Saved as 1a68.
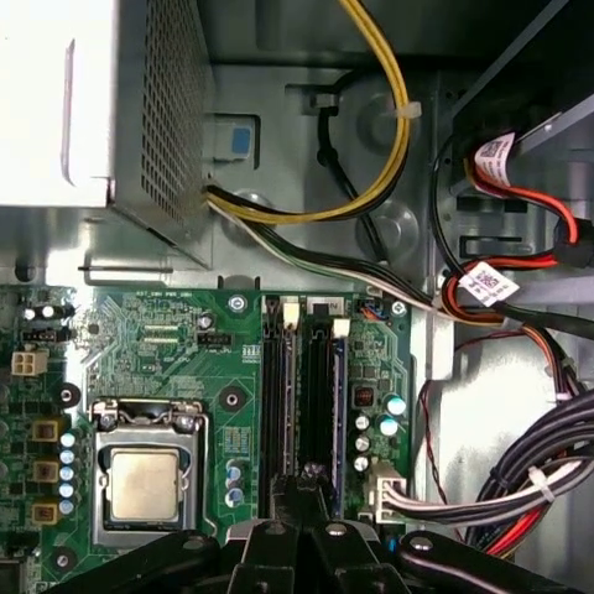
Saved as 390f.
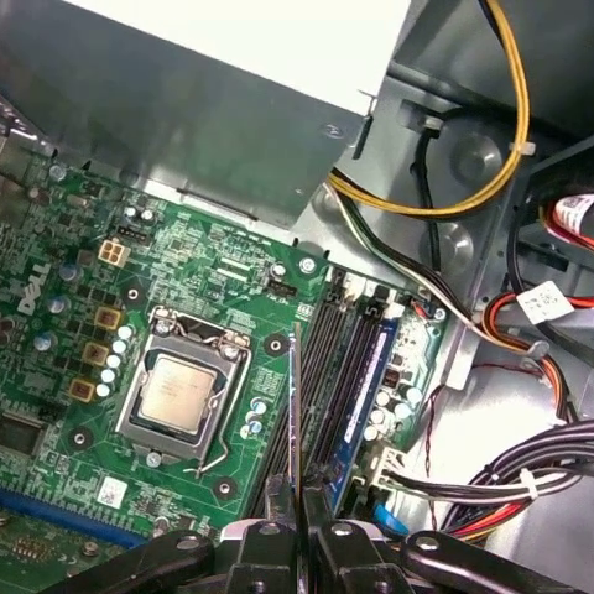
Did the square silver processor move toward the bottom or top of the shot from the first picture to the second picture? top
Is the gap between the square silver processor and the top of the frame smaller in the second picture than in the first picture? yes
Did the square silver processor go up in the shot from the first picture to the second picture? yes
